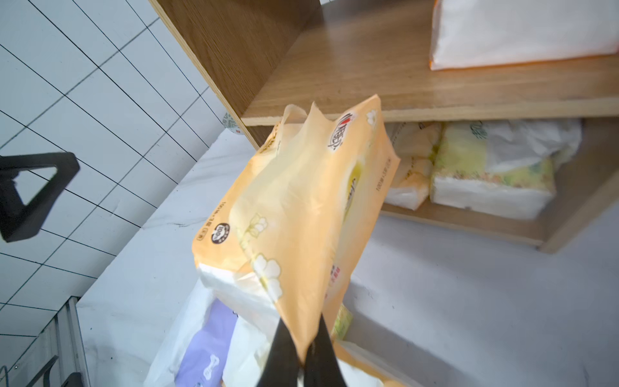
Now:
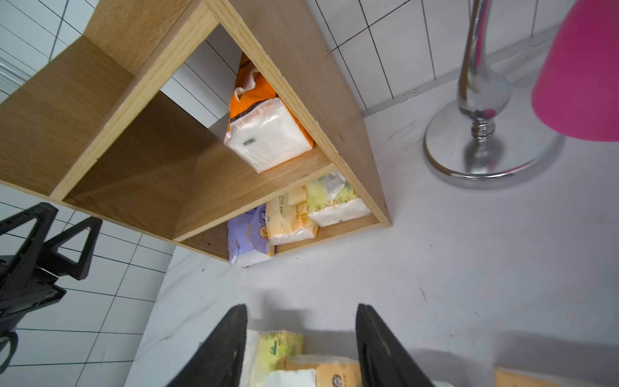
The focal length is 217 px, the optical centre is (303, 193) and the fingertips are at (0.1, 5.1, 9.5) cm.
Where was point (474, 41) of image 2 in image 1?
out of view
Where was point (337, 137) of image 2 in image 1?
out of view
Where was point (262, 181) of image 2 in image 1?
[423, 85]
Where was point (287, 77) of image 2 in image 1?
out of view
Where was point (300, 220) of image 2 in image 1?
[414, 179]
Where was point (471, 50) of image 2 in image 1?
out of view
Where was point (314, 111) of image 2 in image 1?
out of view
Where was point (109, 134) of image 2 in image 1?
out of view
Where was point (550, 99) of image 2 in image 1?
out of view
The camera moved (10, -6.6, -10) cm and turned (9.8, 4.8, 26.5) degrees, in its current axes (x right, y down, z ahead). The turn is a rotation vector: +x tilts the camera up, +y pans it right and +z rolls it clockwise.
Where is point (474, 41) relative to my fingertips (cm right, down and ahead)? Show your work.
Same point in image 1: out of view, so can't triangulate
Depth by eye ≈ 20.2 cm
Right of the camera ≈ 16.0 cm
Down from the camera ≈ -13.2 cm
Offset = (right, down, depth) − fingertips = (16.0, -13.2, 20.2) − (0.1, 5.1, 9.5) = (15.9, -18.3, 10.7) cm
Between the fingers? no
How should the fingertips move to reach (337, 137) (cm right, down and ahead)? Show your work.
Same point in image 1: out of view, so can't triangulate
Depth by eye ≈ 22.4 cm
Right of the camera ≈ 3.6 cm
Down from the camera ≈ -5.4 cm
Offset = (right, down, depth) − fingertips = (3.6, -5.4, 22.4) − (0.1, 5.1, 9.5) = (3.5, -10.5, 12.9) cm
Between the fingers? no
